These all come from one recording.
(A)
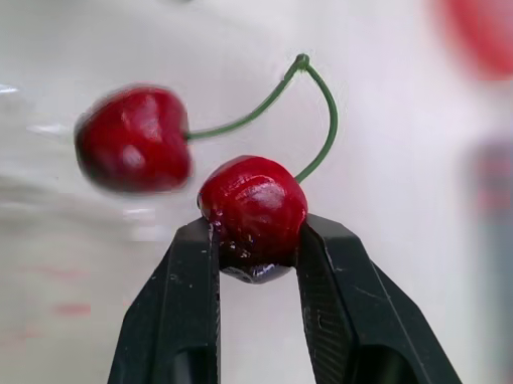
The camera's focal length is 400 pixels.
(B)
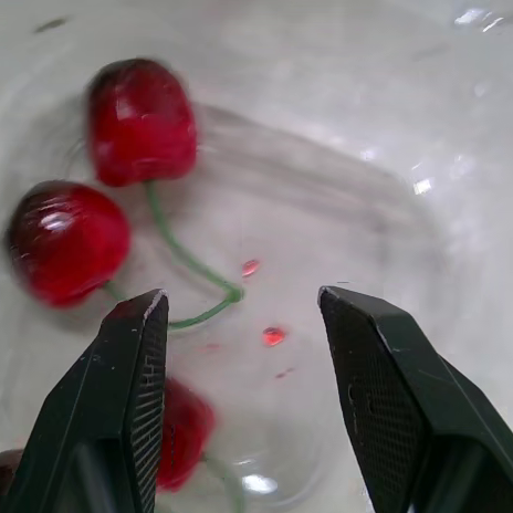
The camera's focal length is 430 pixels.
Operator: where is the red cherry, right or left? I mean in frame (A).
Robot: Left
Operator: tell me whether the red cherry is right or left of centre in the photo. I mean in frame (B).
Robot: Left
